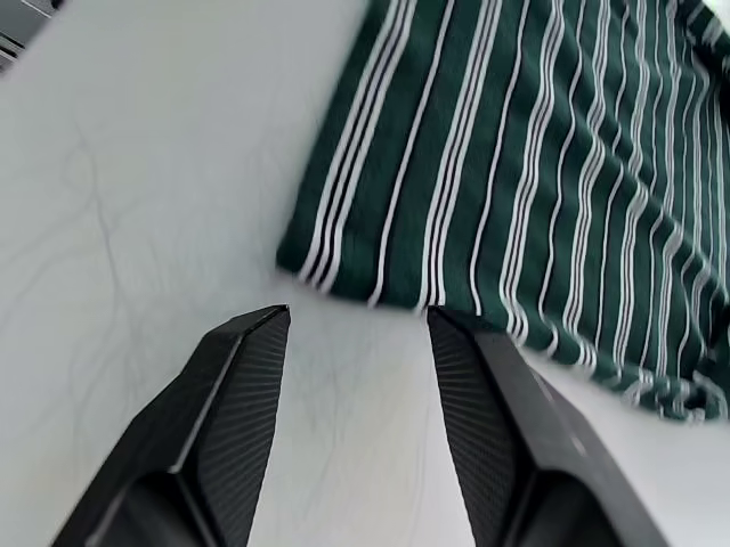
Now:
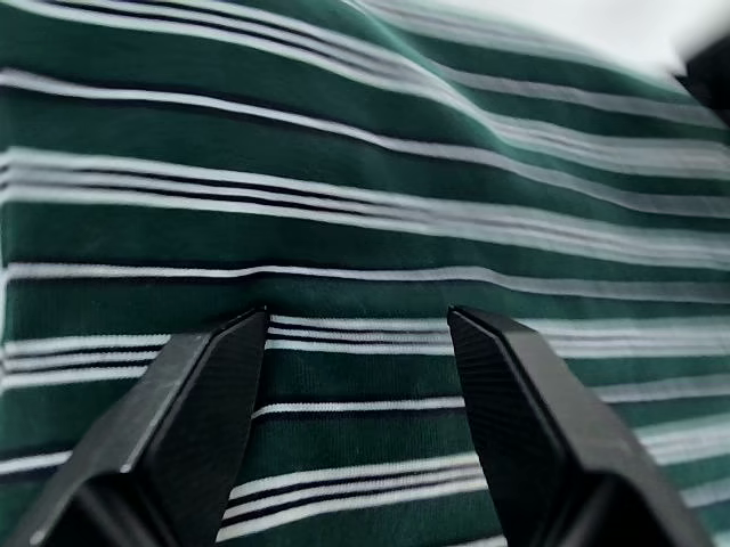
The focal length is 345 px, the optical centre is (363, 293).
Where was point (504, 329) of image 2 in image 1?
on the gripper
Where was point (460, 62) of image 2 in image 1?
out of view
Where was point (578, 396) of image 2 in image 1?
on the gripper
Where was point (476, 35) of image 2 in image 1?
out of view
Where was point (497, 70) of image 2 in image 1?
out of view
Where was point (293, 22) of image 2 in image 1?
out of view
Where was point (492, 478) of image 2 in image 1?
on the gripper
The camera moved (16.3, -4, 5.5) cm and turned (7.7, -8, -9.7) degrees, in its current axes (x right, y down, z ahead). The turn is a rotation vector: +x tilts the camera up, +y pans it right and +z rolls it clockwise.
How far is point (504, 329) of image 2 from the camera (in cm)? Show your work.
Match in image 1: it moves with the camera, so can't triangulate
Depth ~ 7.4 cm
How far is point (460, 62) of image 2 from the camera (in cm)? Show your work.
Match in image 1: out of view, so can't triangulate
Depth ~ 13.7 cm
